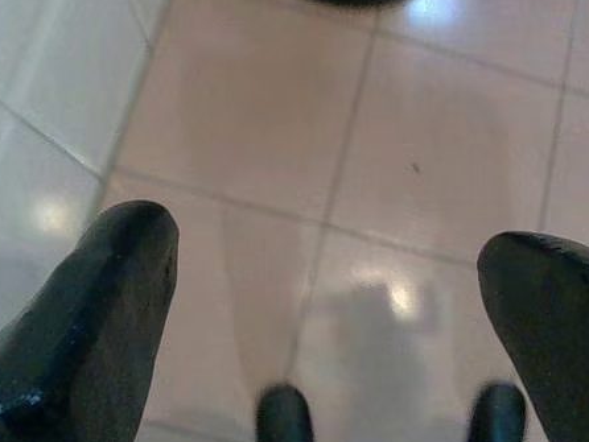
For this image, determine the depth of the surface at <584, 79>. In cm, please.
74.0 centimeters or so.
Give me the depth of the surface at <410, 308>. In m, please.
The surface at <410, 308> sits about 0.673 meters away.
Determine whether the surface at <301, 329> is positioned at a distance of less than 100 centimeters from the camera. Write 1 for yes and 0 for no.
1
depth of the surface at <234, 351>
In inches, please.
The camera is 25.8 inches from the surface at <234, 351>.
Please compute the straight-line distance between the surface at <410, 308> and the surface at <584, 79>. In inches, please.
Around 16.1 inches.
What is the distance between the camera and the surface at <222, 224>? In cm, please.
It's about 68.3 centimeters away.
